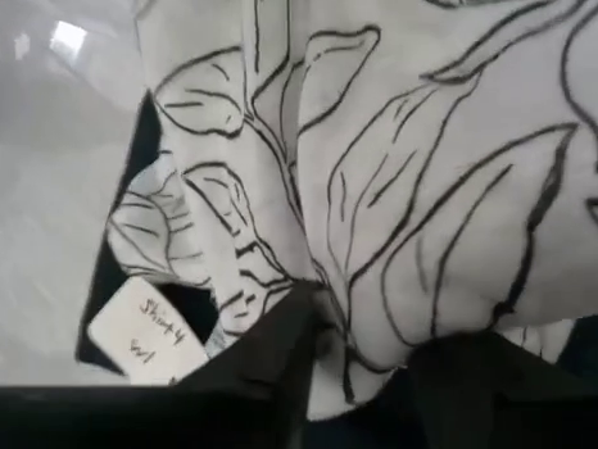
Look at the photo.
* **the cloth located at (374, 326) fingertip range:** 2 centimetres
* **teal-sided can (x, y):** Not found
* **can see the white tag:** 1
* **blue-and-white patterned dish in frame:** 0
